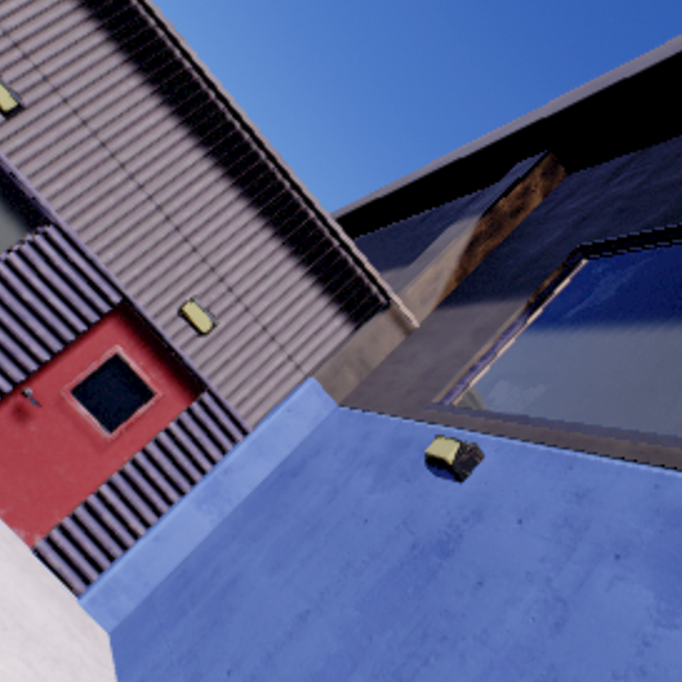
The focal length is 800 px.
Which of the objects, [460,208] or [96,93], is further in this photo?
[460,208]

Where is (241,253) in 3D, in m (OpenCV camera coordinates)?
(-1.23, -1.20, 10.45)

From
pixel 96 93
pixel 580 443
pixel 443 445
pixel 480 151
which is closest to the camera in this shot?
pixel 580 443

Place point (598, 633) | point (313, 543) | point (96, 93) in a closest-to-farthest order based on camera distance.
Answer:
1. point (598, 633)
2. point (313, 543)
3. point (96, 93)

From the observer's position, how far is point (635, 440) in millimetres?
5109

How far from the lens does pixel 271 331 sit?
10.6 meters

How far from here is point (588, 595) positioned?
438 centimetres

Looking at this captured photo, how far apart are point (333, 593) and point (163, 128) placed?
20.4 feet

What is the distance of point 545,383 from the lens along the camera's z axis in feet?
23.1

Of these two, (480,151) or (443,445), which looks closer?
(443,445)

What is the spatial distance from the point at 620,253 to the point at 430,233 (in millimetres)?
6178

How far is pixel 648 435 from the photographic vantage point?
199 inches

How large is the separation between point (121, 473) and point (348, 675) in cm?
522

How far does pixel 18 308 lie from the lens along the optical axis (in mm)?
9687

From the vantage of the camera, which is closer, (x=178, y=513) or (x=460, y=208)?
(x=178, y=513)

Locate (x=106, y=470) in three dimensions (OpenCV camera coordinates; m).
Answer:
(-2.65, 1.40, 10.09)

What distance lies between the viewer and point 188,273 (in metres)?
10.3

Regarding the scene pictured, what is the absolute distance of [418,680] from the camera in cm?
494

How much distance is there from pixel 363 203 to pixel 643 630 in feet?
51.6

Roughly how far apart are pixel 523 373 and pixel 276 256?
423 cm

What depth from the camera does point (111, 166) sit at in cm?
996

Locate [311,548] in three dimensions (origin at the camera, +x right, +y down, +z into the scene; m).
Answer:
(-0.21, 1.78, 7.61)

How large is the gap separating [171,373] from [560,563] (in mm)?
6523
